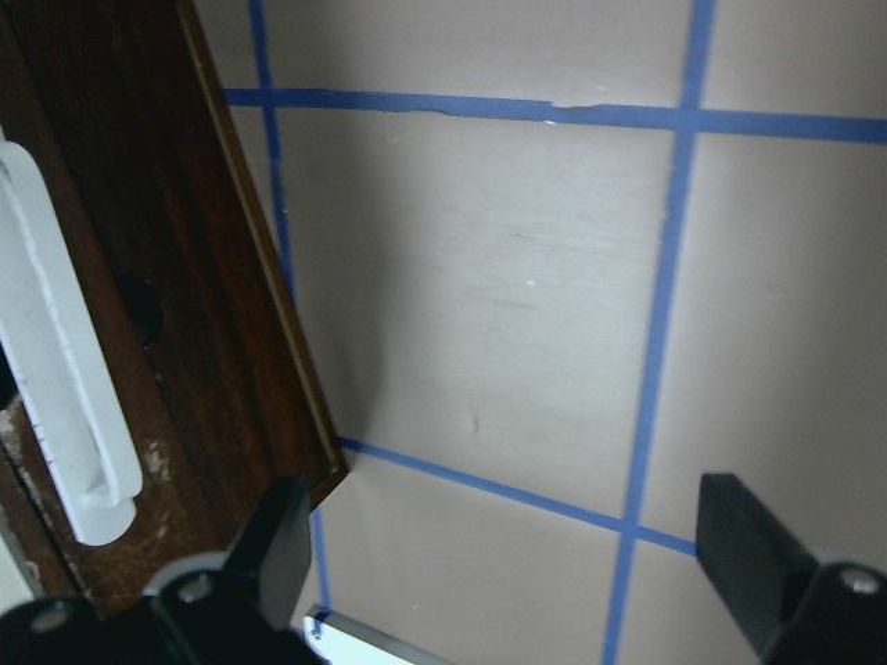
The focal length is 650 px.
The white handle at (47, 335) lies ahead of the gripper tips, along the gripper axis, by 11.1 centimeters.
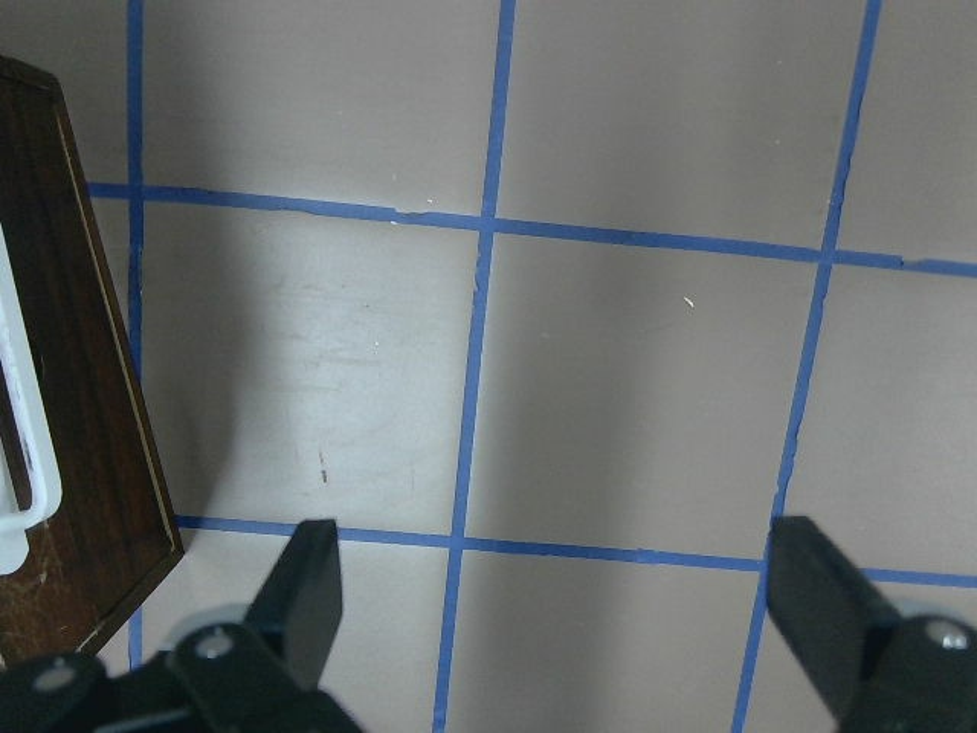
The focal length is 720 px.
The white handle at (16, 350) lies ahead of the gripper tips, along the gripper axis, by 16.9 centimeters.
